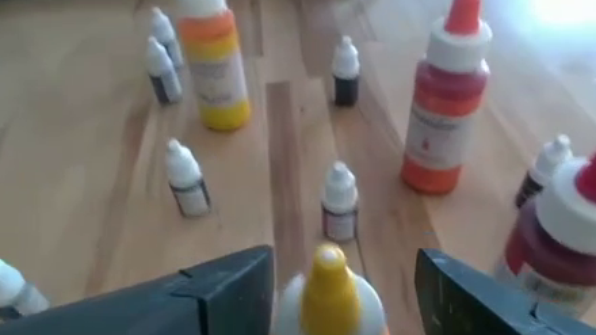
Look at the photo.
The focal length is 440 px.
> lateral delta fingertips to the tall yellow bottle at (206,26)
3 inches to the left
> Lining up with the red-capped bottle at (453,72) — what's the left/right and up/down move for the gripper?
2 inches to the right, then 1 inch up
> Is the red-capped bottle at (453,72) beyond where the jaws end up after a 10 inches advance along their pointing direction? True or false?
false
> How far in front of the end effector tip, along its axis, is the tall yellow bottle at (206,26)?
roughly 7 inches
